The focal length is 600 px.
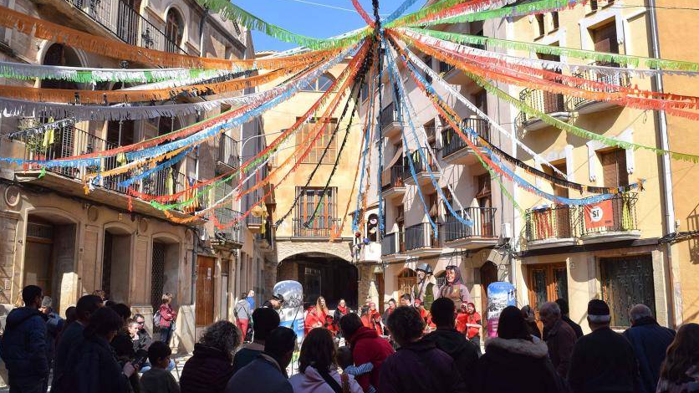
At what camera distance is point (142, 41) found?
15476mm

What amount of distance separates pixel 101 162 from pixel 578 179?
41.3 feet

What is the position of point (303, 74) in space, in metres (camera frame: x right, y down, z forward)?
(-0.60, -1.62, 7.96)

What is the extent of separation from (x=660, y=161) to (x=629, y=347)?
481 inches

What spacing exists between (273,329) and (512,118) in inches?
656

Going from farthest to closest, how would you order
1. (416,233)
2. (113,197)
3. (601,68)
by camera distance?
(416,233) > (113,197) > (601,68)

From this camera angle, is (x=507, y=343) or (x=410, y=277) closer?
(x=507, y=343)

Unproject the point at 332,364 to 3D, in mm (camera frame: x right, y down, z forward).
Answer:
(-105, 1034, 3713)

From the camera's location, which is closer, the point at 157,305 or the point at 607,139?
the point at 607,139

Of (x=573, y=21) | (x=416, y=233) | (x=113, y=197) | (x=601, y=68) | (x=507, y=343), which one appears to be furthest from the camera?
(x=416, y=233)

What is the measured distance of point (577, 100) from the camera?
17.1 metres

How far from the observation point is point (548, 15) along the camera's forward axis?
18.6 meters

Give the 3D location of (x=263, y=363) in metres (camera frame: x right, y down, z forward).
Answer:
(-0.48, 0.93, 3.38)

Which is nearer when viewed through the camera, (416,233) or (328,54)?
(328,54)

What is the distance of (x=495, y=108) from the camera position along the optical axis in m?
19.9

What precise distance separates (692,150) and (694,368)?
12622 mm

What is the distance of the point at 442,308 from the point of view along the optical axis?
14.4ft

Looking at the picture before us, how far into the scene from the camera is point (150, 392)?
4548 mm

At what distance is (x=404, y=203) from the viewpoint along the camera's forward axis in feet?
89.7

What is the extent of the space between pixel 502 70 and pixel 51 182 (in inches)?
370

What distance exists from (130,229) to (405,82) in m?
15.7

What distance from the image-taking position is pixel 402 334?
389 cm

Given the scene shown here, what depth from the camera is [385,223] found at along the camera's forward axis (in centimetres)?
2867
